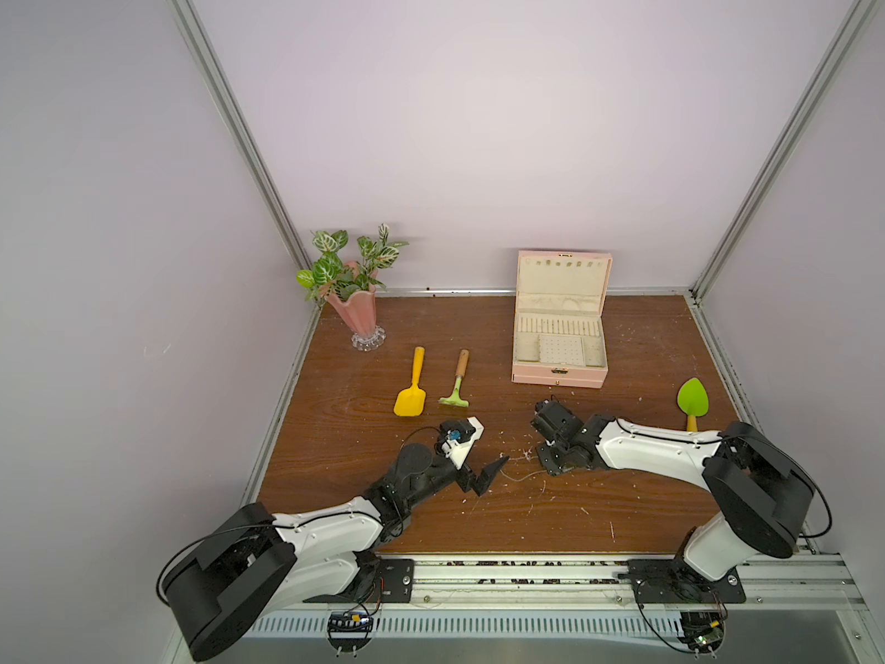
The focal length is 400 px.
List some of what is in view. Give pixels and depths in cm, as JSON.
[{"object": "pink jewelry box", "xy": [561, 335], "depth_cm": 104.9}, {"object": "plant in pink vase", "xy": [352, 287], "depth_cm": 96.6}]
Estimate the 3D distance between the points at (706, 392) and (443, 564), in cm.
73.3
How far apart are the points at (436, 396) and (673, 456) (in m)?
0.60
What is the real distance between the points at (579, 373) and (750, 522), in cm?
54.3
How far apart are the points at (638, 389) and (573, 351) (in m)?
0.20
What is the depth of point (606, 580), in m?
0.77
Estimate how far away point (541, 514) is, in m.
0.83
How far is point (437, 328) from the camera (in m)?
1.17
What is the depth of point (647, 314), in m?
1.19
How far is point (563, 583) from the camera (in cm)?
76.4
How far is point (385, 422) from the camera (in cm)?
96.4
